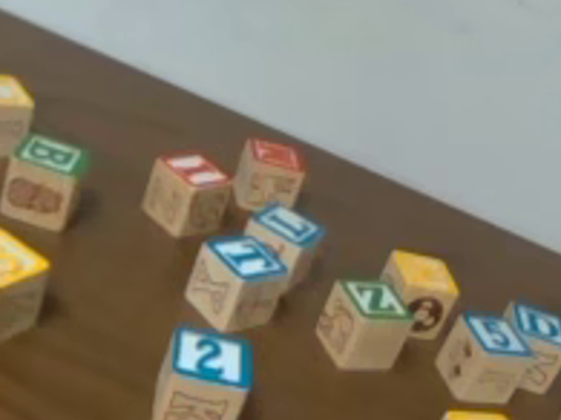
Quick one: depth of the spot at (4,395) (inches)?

Looks like 13.4 in.

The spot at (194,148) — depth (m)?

It's about 0.568 m away.

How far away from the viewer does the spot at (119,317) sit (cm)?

Close to 40.2 cm.

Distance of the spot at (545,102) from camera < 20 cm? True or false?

false

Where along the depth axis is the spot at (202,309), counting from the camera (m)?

I'd estimate 0.421 m.

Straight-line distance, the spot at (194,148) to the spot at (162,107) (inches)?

The distance is about 1.9 in.

